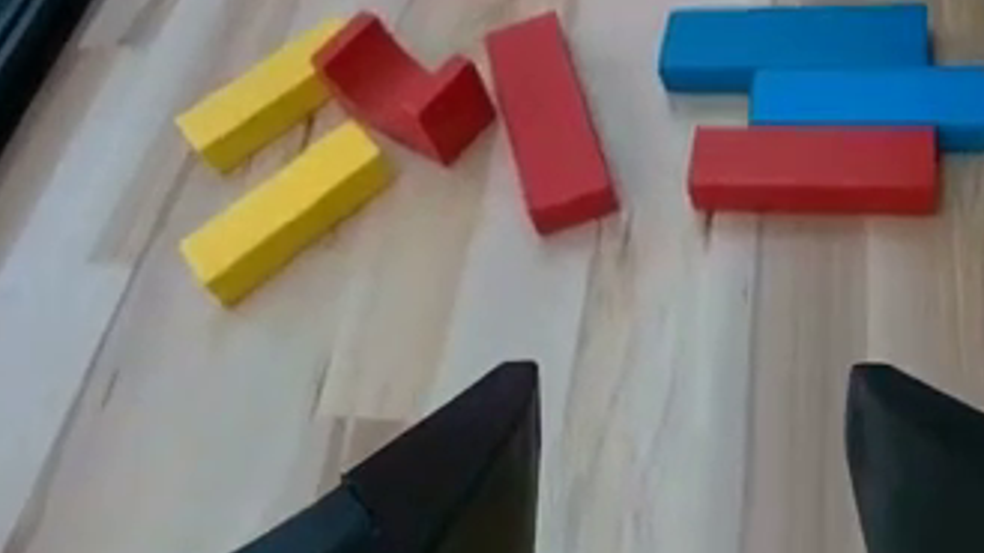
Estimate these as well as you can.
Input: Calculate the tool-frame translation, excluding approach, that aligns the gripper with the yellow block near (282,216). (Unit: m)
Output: left by 0.126, then down by 0.051
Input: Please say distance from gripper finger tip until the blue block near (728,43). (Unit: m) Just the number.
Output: 0.245
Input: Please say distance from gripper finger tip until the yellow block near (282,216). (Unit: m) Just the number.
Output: 0.261
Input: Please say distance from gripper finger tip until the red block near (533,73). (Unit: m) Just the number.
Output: 0.256
